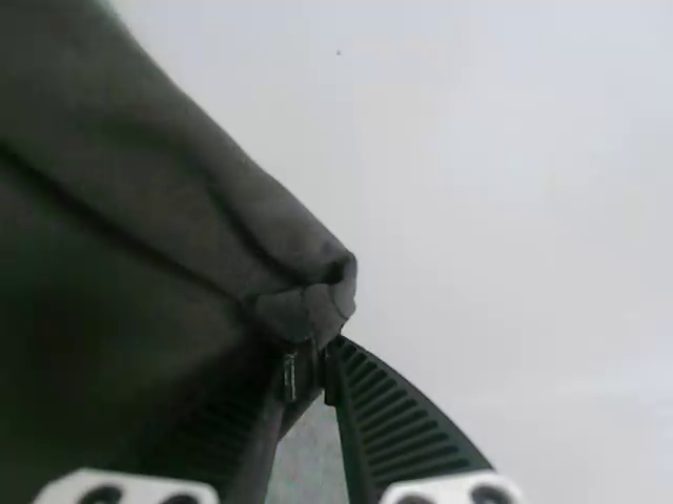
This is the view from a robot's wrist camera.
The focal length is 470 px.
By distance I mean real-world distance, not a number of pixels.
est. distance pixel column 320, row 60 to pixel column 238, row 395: 30.6 cm
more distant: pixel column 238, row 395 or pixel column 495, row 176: Pixel column 495, row 176
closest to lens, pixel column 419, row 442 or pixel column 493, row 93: Pixel column 419, row 442
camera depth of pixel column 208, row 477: 7.8 cm
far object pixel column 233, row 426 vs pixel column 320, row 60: Pixel column 320, row 60
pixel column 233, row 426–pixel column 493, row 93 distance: 30.9 cm
